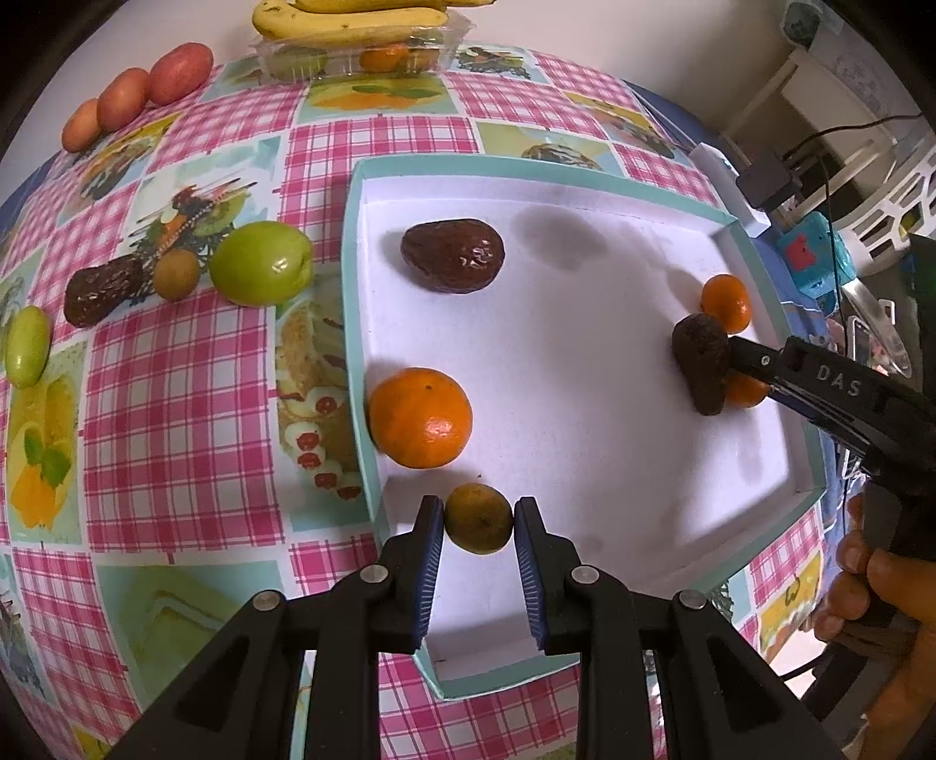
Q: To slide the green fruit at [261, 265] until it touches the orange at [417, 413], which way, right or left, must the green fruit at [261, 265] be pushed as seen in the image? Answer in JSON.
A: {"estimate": "right"}
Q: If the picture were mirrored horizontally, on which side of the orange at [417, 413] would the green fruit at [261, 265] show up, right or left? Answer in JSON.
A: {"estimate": "right"}
